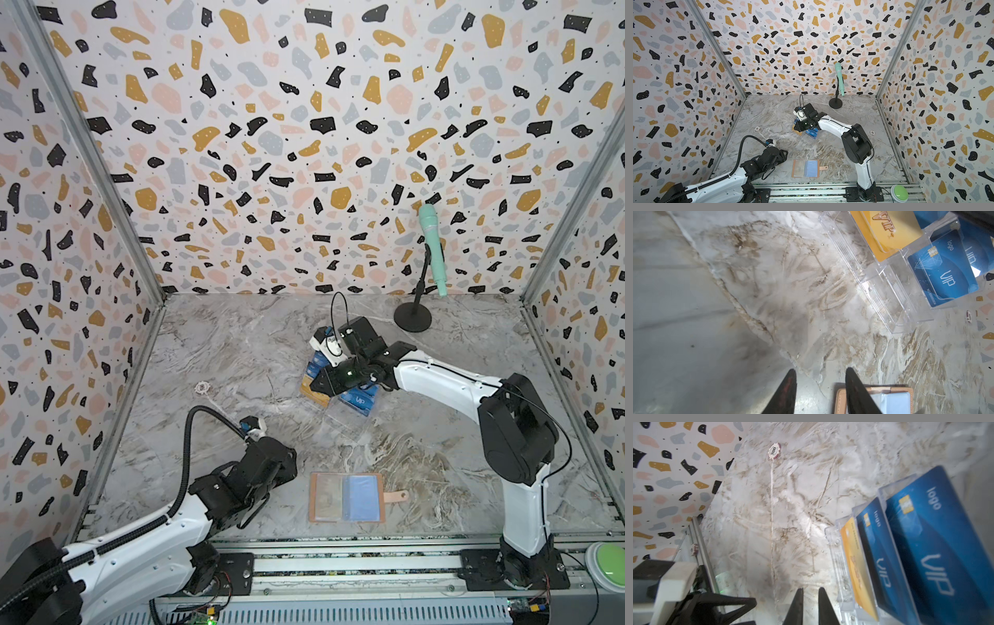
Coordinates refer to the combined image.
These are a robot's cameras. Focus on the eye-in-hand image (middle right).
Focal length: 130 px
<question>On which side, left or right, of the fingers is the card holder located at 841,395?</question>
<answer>Looks like right.</answer>
